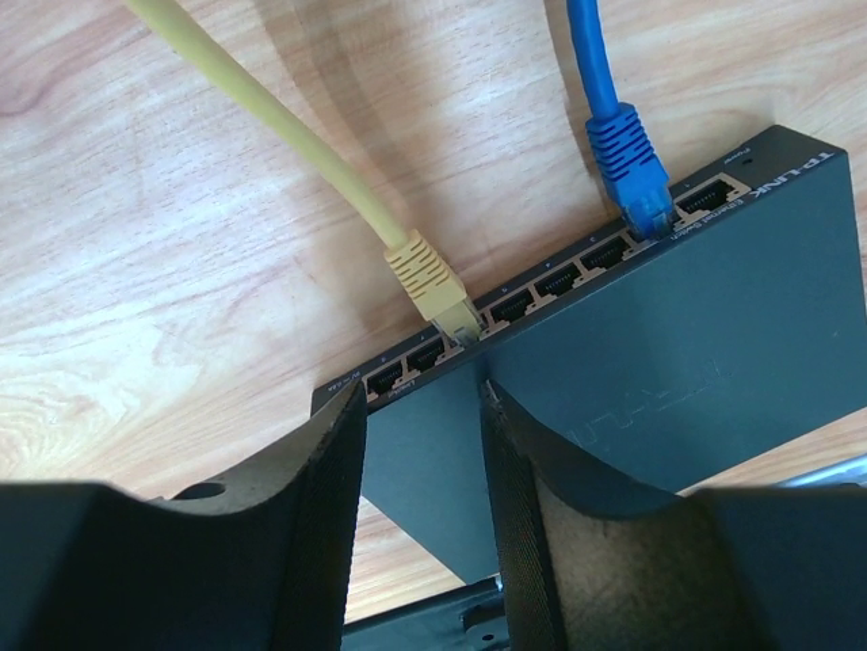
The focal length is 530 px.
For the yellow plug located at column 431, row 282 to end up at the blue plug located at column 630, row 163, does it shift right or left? right
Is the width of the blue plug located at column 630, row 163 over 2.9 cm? no
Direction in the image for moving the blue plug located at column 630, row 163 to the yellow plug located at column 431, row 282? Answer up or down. down
